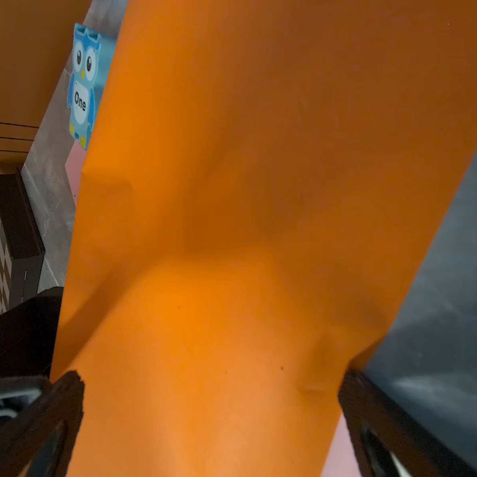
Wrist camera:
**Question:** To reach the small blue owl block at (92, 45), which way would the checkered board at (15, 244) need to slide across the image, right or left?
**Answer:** right

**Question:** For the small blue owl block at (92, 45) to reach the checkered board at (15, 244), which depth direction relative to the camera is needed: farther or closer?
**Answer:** farther

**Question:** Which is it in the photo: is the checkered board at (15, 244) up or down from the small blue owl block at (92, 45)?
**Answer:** down

